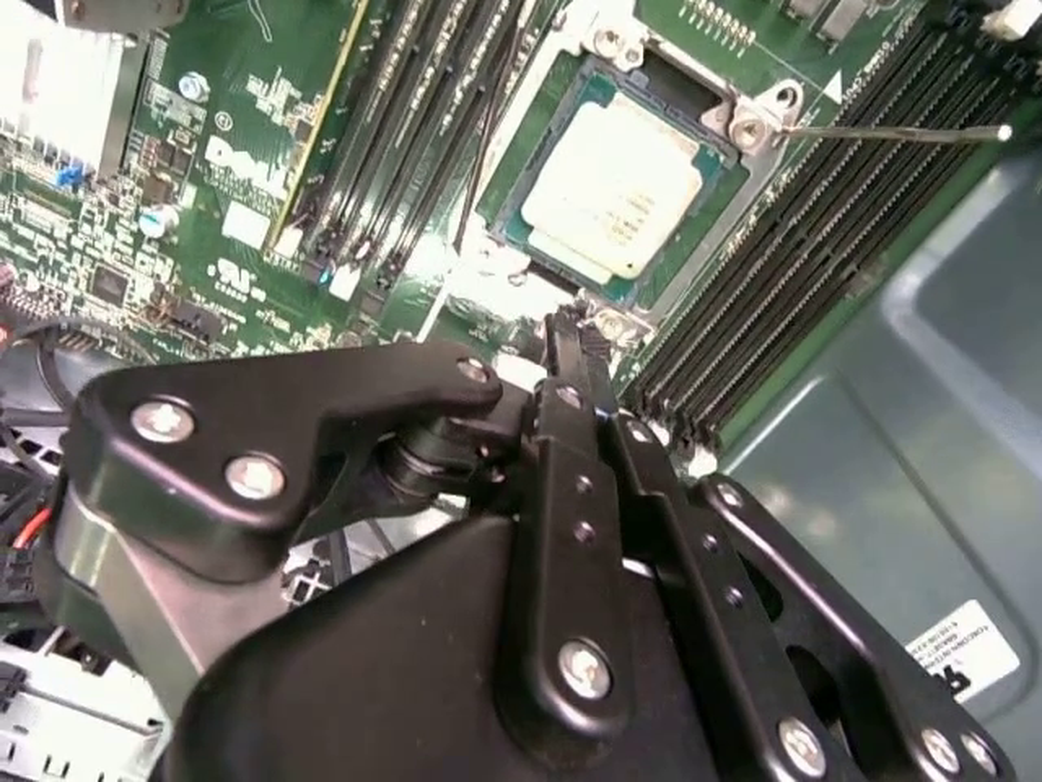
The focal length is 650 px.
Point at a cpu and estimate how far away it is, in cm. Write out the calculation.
Pixel: (611, 189)
Edges: (575, 252), (657, 119)
Apparent size = sqrt((657 - 575)**2 + (252 - 119)**2) = 156 px
True size ~ 4.3 cm
Depth = focal length * true size / apparent size = 650 * 4.3 / 156 = 17.9 cm
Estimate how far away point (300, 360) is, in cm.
9.4
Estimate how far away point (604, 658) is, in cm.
6.7
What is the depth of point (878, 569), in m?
0.16
